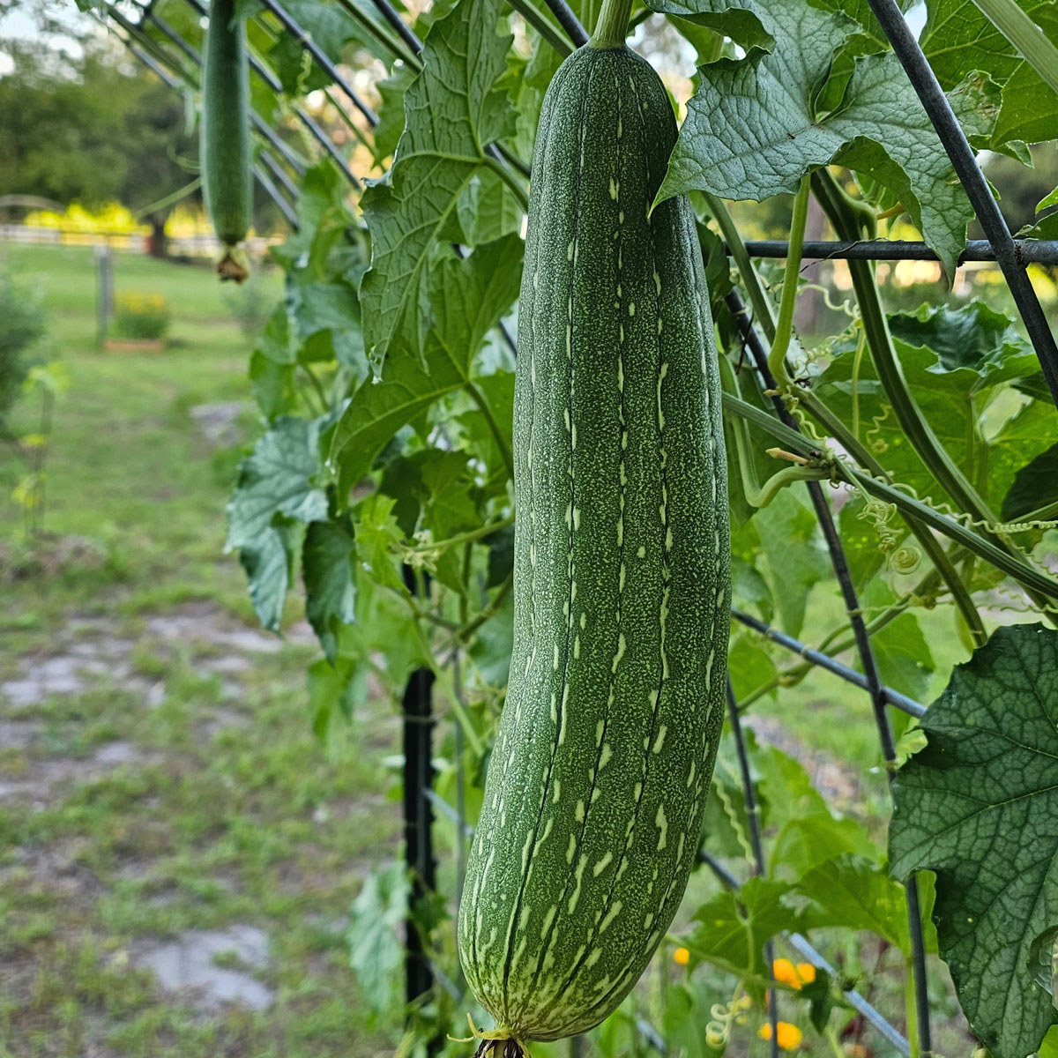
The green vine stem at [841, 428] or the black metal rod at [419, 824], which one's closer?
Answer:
the green vine stem
